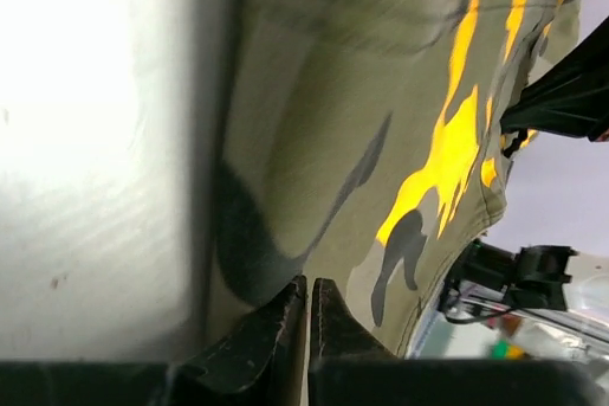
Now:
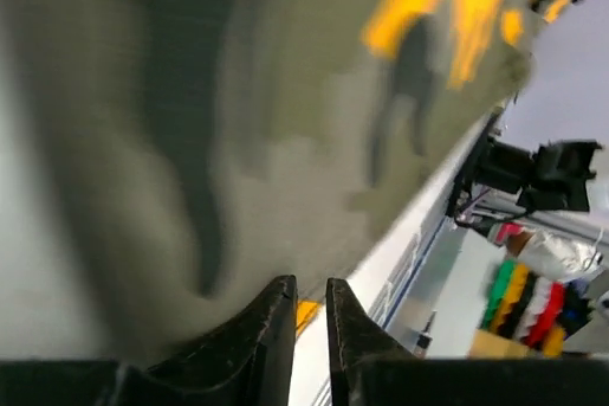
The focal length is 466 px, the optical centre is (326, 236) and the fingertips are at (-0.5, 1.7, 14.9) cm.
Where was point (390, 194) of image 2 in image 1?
[393, 324]
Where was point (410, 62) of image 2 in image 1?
[404, 238]
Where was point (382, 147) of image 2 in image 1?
[384, 296]
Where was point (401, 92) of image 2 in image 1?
[397, 257]
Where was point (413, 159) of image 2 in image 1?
[408, 293]
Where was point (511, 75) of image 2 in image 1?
[487, 210]
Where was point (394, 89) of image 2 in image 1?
[392, 258]
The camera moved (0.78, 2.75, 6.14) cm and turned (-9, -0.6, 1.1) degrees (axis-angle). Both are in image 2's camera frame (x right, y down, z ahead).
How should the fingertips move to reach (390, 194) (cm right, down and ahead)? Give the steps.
In image 1: (393, 324)
Lens distortion: small
Corrected for the turn = (393, 324) rotated by (9, 0.6, -1.1) degrees = (398, 249)
Disparity in y = 249 - 194 = 55 px
Pixels from centre = 249 - 236 = 13 px
Depth = (focal length * move down - pixels from centre * move ahead) / disparity = (466 * 2.75 - 13 * 6.14) / 55 = (1281.5 - 79.82) / 55 = 1201.68 / 55 = 21.8 cm
Right of the camera = (x - centre x) * depth / focal length = (390 - 326) * 21.8 / 466 = 3.0 cm
Down from the camera = (y - centre y) * depth / focal length = (194 - 236) * 21.8 / 466 = -2.0 cm
Offset = (right, down, depth) - fingertips = (3.0, -2.0, 21.8) - (-0.5, 1.7, 14.9) = (3.5, -3.7, 6.9) cm
Between the fingers? no
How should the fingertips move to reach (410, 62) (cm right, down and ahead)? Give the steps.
In image 1: (404, 238)
Lens distortion: small
Corrected for the turn = (404, 238) rotated by (9, 0.6, -1.1) degrees = (409, 163)
Disparity in y = 163 - 62 = 101 px
Pixels from centre = 163 - 236 = -73 px
Depth = (focal length * move down - pixels from centre * move ahead) / disparity = (466 * 2.75 - (-73) * 6.14) / 101 = (1281.5 - (-448.22)) / 101 = 1729.72 / 101 = 17.1 cm
Right of the camera = (x - centre x) * depth / focal length = (410 - 326) * 17.1 / 466 = 3.1 cm
Down from the camera = (y - centre y) * depth / focal length = (62 - 236) * 17.1 / 466 = -6.4 cm
Offset = (right, down, depth) - fingertips = (3.1, -6.4, 17.1) - (-0.5, 1.7, 14.9) = (3.6, -8.1, 2.2) cm
Between the fingers? no
